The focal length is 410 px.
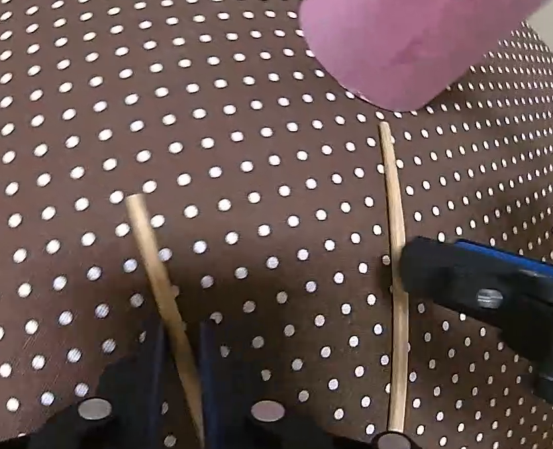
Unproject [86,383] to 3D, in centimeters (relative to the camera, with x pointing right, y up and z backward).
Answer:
(-5.9, -5.2, -11.3)

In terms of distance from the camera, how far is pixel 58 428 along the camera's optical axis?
0.063 metres

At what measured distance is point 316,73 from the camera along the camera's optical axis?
0.177 m

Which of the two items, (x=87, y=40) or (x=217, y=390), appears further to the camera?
(x=87, y=40)

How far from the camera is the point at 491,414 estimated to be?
0.560 feet

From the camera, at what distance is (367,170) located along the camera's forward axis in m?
0.172

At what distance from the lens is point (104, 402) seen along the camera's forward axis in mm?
73

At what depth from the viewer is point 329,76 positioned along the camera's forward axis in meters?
0.179

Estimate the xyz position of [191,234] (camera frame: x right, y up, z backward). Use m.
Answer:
(-0.029, -0.003, -0.138)

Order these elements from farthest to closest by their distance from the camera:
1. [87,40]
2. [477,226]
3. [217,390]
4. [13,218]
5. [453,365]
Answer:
[477,226] → [453,365] → [87,40] → [13,218] → [217,390]

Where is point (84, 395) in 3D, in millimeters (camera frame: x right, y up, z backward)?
(-59, -56, -112)

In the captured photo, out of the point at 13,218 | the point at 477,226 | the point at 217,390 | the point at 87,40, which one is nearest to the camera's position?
the point at 217,390

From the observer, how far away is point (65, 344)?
0.374 feet

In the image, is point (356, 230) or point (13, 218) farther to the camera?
point (356, 230)

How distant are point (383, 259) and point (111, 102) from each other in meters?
0.123

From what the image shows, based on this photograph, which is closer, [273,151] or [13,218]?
[13,218]

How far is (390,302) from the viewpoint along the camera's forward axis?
0.161 m

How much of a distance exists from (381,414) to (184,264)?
0.324 feet

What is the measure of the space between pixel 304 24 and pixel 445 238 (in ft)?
0.385

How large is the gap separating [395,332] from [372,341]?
0.011 meters

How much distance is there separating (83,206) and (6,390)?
0.068 metres

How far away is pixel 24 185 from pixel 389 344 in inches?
5.92

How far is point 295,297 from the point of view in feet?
0.479
